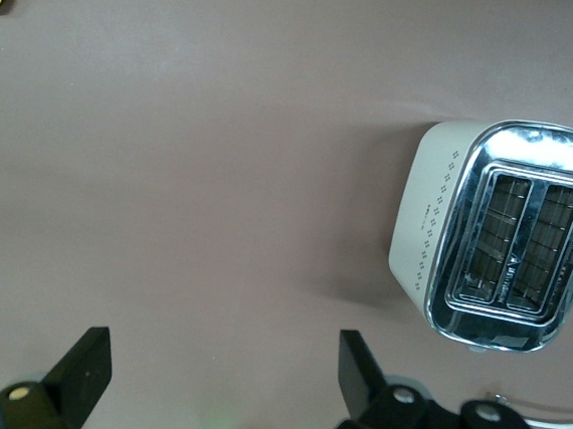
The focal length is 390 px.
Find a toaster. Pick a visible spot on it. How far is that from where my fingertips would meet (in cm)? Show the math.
Where the fingertips would meet: at (228, 338), depth ≈ 16.4 cm
Toaster: at (483, 259), depth ≈ 43.6 cm
Forward = object depth − fingertip depth = 43.6 − 16.4 = 27.2 cm
Right of the fingertips ≈ 26.9 cm
Down from the fingertips ≈ 1.2 cm
Total distance = √(forward² + right² + down²) = √(27.2² + 26.9² + 1.2²) = 38.3 cm
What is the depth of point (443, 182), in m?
0.435
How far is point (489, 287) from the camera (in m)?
0.422
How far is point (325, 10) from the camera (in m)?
0.539
